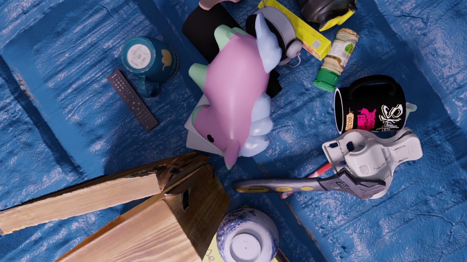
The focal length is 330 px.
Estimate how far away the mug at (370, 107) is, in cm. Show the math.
Edge pixels: (334, 104), (405, 104)
Actual span across the line of sight ≈ 12.2 cm
Span in pixels = 405 − 334 = 71 px
Distance = focal length × actual span ÷ span in pixels = 330 × 12.2 ÷ 71 = 56.7 cm
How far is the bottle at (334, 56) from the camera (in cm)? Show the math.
Edge pixels: (351, 29), (321, 89)
Actual span across the line of sight ≈ 12.0 cm
Span in pixels = √((351 − 321)² + (89 − 29)²) = 67 px
Distance = focal length × actual span ÷ span in pixels = 330 × 12.0 ÷ 67 = 59.1 cm
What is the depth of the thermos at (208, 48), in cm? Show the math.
Edge pixels: (195, 8), (272, 97)
Actual span across the line of sight ≈ 21.4 cm
Span in pixels = √((272 − 195)² + (97 − 8)²) = 118 px
Distance = focal length × actual span ÷ span in pixels = 330 × 21.4 ÷ 118 = 59.8 cm
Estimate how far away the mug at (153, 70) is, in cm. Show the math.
Edge pixels: (150, 37), (150, 97)
Actual span across the line of sight ≈ 11.2 cm
Span in pixels = 97 − 37 = 60 px
Distance = focal length × actual span ÷ span in pixels = 330 × 11.2 ÷ 60 = 61.6 cm
